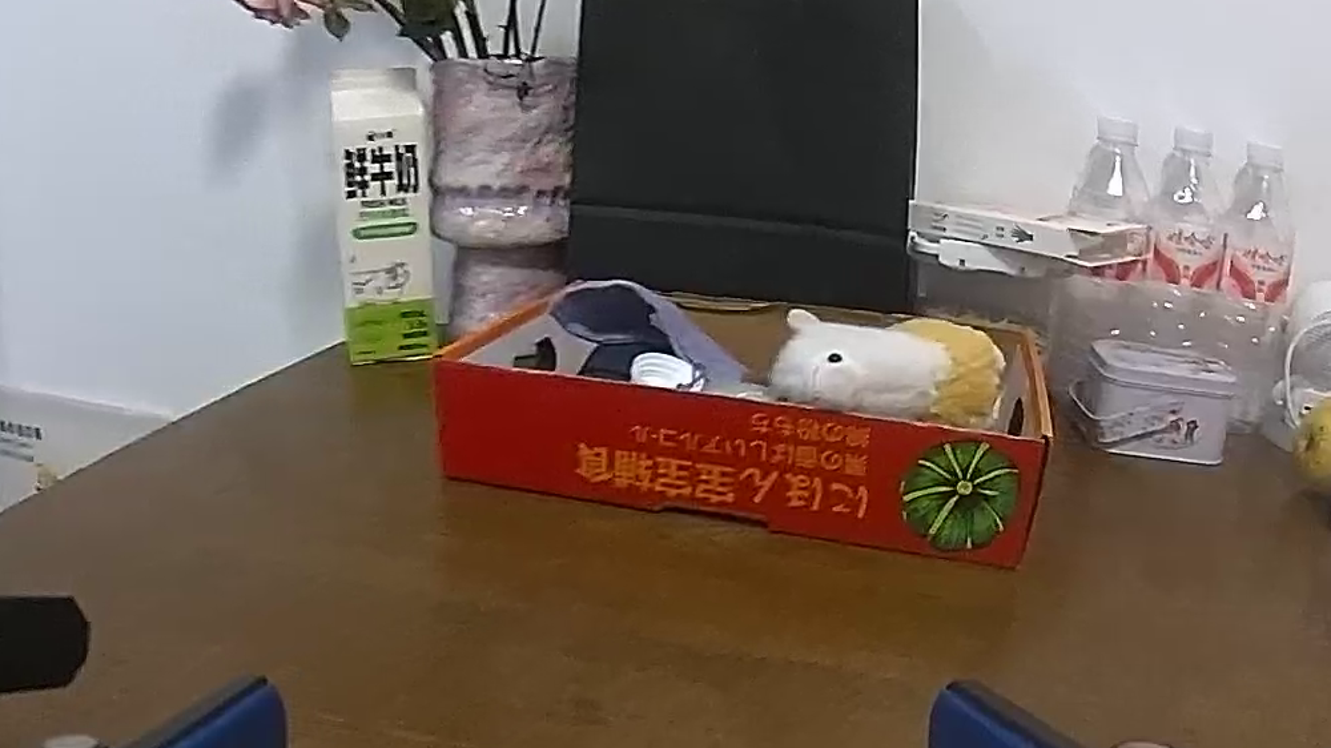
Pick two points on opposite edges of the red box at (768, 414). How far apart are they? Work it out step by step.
Physical span ≈ 32.3 cm
Opposite edges: (435, 369), (1048, 453)
Span in pixels = sqrt((1048 - 435)^2 + (453 - 369)^2) = 619 px
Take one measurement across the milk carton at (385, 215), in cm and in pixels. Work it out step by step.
Physical span ≈ 7.1 cm
Opposite edges: (339, 218), (429, 213)
Span in pixels = sqrt((429 - 339)^2 + (218 - 213)^2) = 90 px
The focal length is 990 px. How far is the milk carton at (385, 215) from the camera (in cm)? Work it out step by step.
Depth = focal length * physical span / span in pixels = 990 * 7.1 / 90 = 78.1 cm
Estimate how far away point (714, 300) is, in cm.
71.4
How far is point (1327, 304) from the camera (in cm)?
59.7
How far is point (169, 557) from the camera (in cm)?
47.2
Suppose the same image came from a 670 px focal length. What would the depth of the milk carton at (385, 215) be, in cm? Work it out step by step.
Depth = focal length * physical span / span in pixels = 670 * 7.1 / 90 = 52.9 cm
